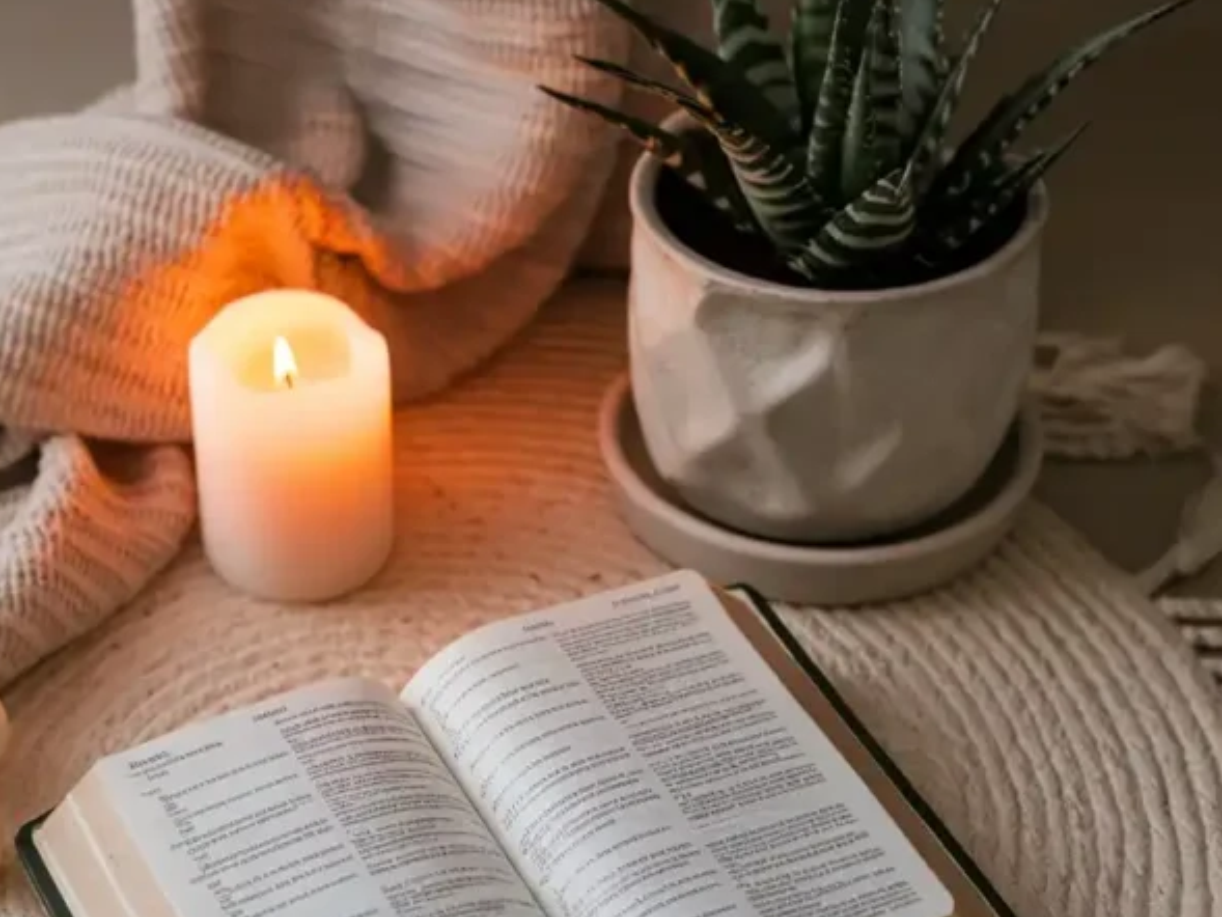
(1) The book page seen at x=669, y=803 is how far from the round pot saucer seen at x=814, y=561 in inches? A rough figure will do.
Solution: 6 inches or so.
(2) what depth is the round pot saucer at
Use inches. A rough figure will do.
Solution: The depth is 47 inches.
(3) What is the depth value of the gray ceramic planter in inches? A rough figure will do.
Solution: Approximately 45 inches.
(4) What is the depth value of the open book in inches? A rough figure will do.
Solution: Around 41 inches.
(5) How far apart, point to point, are the open book seen at x=498, y=897 and the gray ceramic planter seen at x=822, y=382 in inches? A rough figure will do.
Solution: It's about 9 inches.
